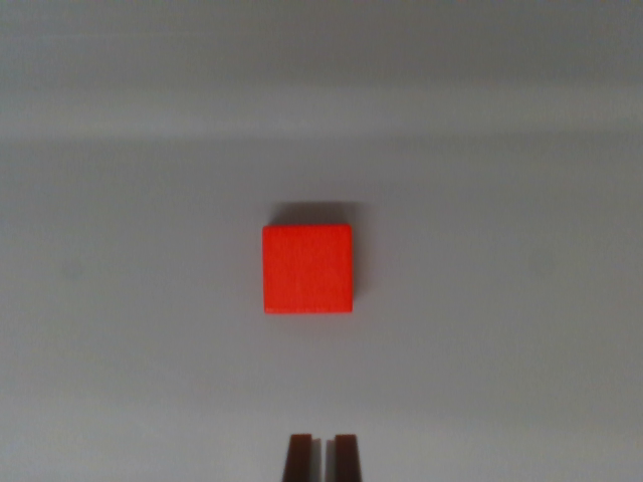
the red block observed depth - 31 cm
the red block measured width - 4 cm
